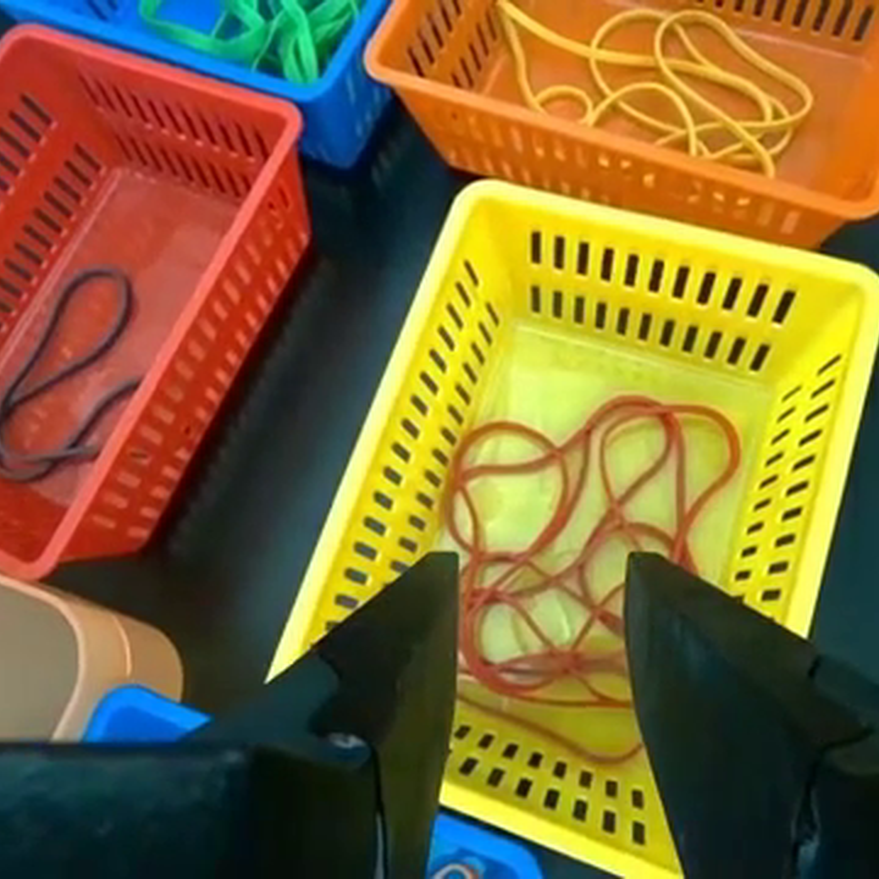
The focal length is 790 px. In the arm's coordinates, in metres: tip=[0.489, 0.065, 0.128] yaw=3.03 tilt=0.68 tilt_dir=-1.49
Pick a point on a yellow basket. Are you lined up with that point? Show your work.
Yellow basket: pixel (799, 391)
Going straight down, the gripper lands at: (580, 649)
Gap right in the image ≈ 0.064 m
Gap up in the image ≈ 0.068 m
Image right, in the arm's axes = (cos(yaw), sin(yaw)) = (cos(3.03), sin(3.03)) = (-0.994, 0.111)
Image up, in the arm's axes = (-sin(yaw), cos(yaw)) = (-0.111, -0.994)
Move = gap right * image right + gap up * image up = 0.064 * (-0.994, 0.111) + 0.068 * (-0.111, -0.994) = (-0.071, -0.060) m
Goal = tip + move = (0.489, 0.065) + (-0.071, -0.060) = (0.418, 0.005) m
Length of the move = sqrt((-0.071)^2 + (-0.060)^2) = 0.093 m
Lined up (within 0.02 m)? 0.093 >= 0.02, so no
